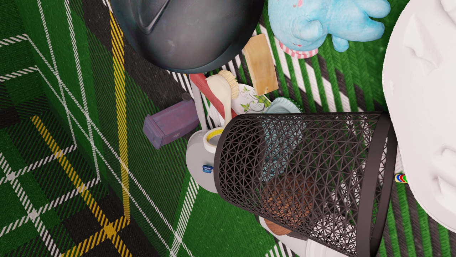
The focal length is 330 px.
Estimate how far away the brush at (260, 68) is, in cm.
66.6
